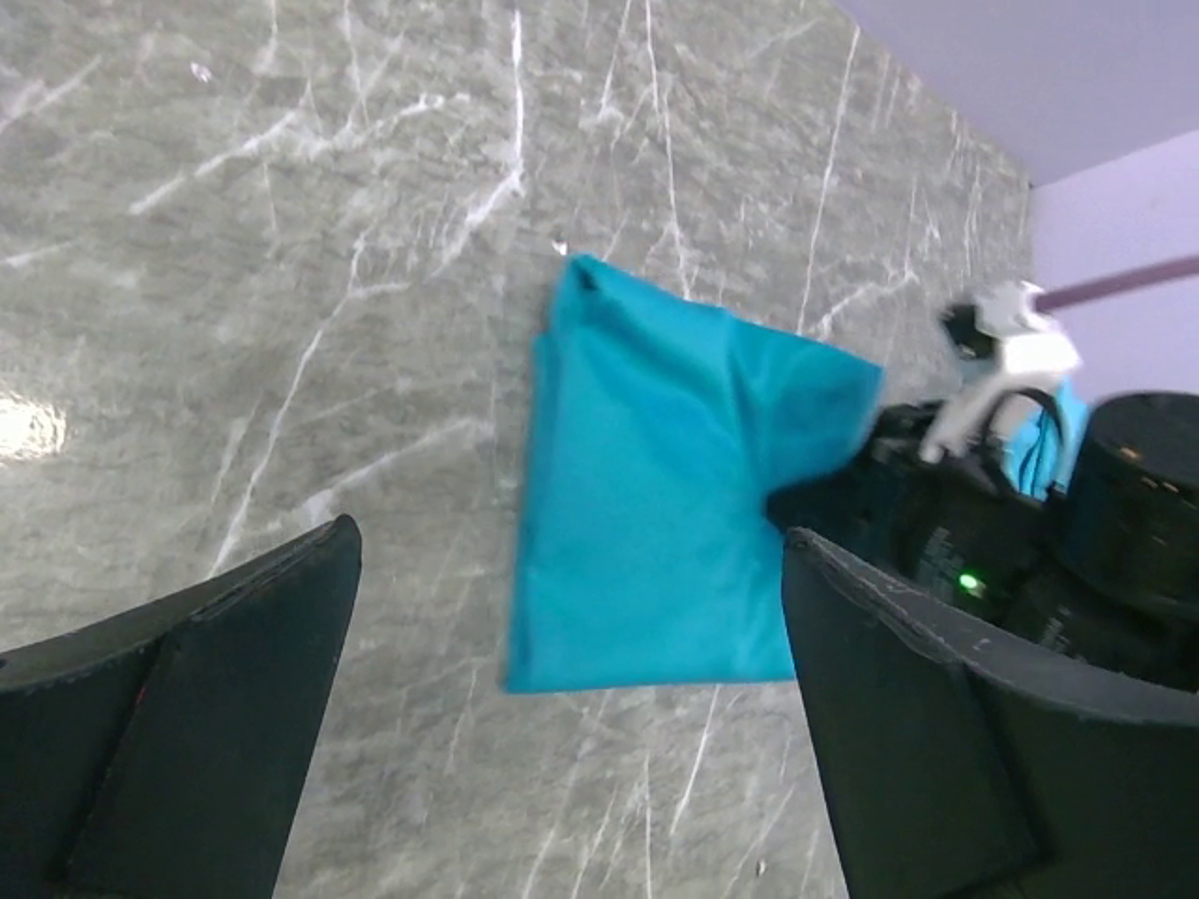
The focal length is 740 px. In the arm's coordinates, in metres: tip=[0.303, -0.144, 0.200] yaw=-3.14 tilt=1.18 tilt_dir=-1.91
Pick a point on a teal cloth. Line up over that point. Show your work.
Teal cloth: pixel (677, 411)
Where the gripper would land: (289, 558)
Offset right in the picture ≈ 0.190 m
Offset up in the picture ≈ 0.087 m
Picture right, in the arm's axes = (cos(yaw), sin(yaw)) = (cos(-3.14), sin(-3.14)) = (-1.000, -0.002)
Picture up, in the arm's axes = (-sin(yaw), cos(yaw)) = (0.002, -1.000)
Move = offset right * picture right + offset up * picture up = 0.190 * (-1.000, -0.002) + 0.087 * (0.002, -1.000) = (-0.190, -0.087) m
Target = tip + move = (0.303, -0.144) + (-0.190, -0.087) = (0.113, -0.231) m
Length of the move = sqrt((-0.190)^2 + (-0.087)^2) = 0.209 m
Lined up already (within 0.02 m)? 0.209 >= 0.02, so no
